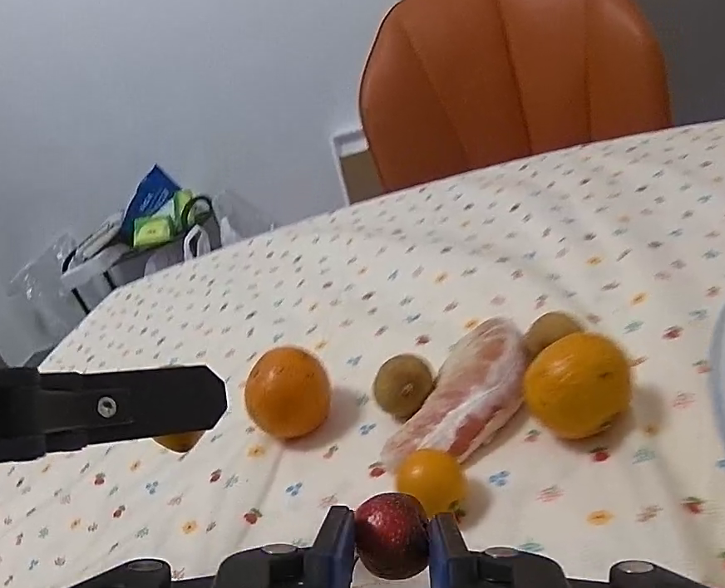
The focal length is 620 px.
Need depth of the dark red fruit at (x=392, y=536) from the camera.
12.1 cm.
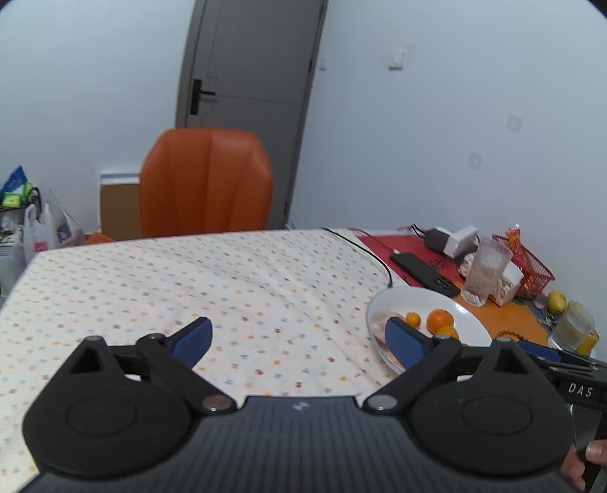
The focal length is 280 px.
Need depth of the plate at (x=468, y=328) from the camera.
37.6 cm.
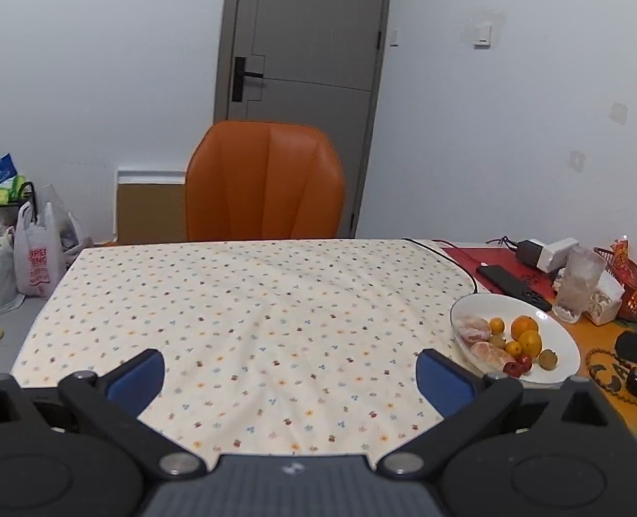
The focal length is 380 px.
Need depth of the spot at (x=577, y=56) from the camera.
81.0 cm.
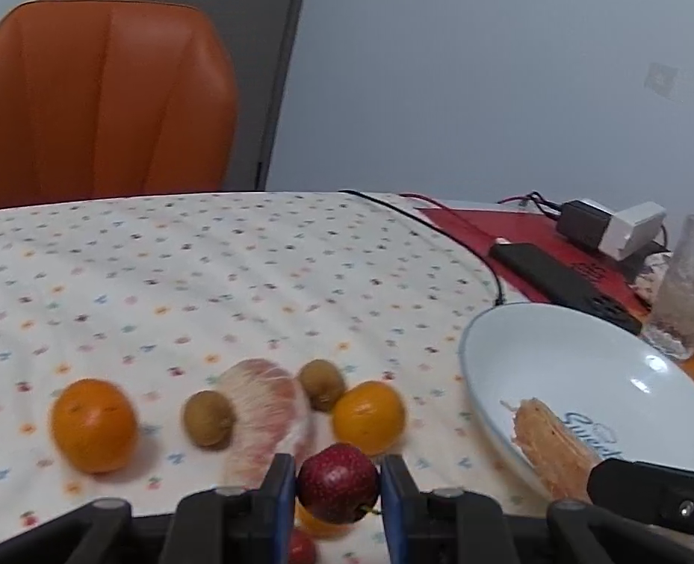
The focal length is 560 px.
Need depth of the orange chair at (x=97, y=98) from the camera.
86.1 cm.
